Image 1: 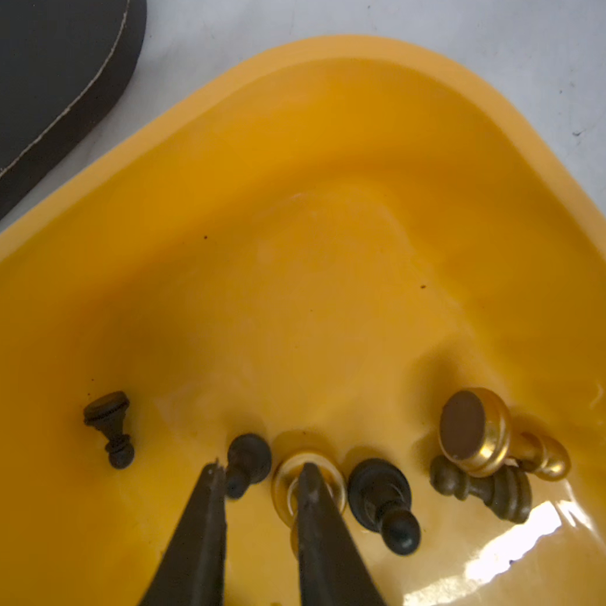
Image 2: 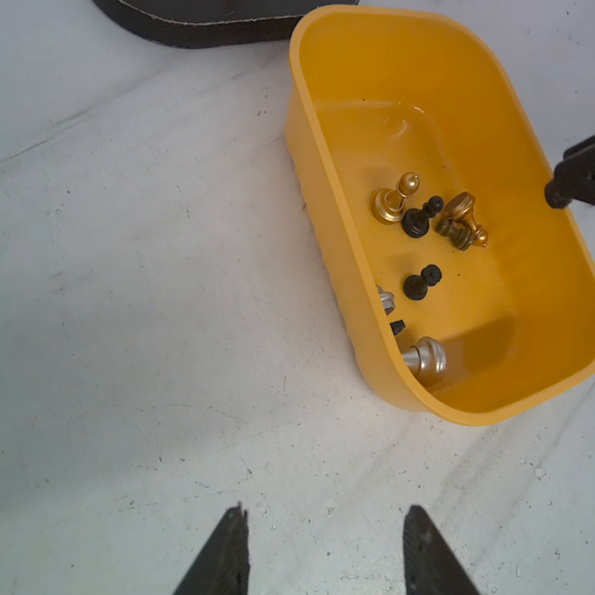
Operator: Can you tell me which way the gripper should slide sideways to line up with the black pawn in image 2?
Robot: right
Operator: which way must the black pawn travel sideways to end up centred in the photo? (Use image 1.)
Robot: right
